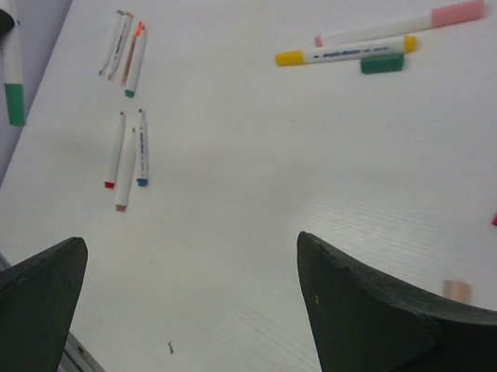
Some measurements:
[request] Give me the range from the camera to the yellow cap located at (288, 58).
[reply] About 0.341 m.
[request] how much left or right till im lined up with the yellow cap located at (288, 58)
[reply] Looks like 0.087 m to the right.
[request] left/right distance from the fingertips to the green cap located at (391, 63)
[reply] It comes to 0.149 m to the right.
[request] Give the lateral move that would center the gripper on the pink cap located at (471, 10).
[reply] About 0.192 m to the right.
[request] With respect to the gripper, is the white pen located at (142, 127) located on the left or on the right?
[reply] left
[request] Along the tool's pointing axis, how far past the tip is the pink cap located at (471, 10)?
[reply] About 0.176 m, forward only.
